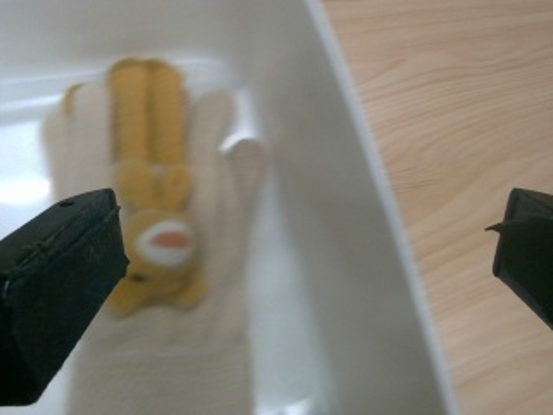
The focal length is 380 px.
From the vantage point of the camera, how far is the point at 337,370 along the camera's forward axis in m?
0.208

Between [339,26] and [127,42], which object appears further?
[339,26]

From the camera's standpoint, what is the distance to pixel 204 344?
191 millimetres

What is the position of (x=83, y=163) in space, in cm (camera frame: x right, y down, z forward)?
(-10.3, -2.4, 20.2)

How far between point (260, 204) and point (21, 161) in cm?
13.1

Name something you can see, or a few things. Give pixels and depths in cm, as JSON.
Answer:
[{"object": "glove", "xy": [203, 260], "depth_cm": 19.9}]

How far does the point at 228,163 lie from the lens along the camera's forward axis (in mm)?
224

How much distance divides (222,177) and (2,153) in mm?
116

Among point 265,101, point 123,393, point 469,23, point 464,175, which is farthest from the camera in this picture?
point 469,23

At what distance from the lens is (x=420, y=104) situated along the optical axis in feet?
0.890

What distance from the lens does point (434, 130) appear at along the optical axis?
0.268 metres

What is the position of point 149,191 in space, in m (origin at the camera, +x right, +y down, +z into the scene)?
(-0.067, -0.009, 0.200)

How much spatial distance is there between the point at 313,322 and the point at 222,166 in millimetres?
105

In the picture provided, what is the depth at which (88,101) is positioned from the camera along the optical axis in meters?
0.210

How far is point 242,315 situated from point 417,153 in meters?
0.162

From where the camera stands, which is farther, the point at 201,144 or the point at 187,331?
the point at 201,144

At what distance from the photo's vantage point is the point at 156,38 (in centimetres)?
22.4

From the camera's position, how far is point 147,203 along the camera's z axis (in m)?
0.198
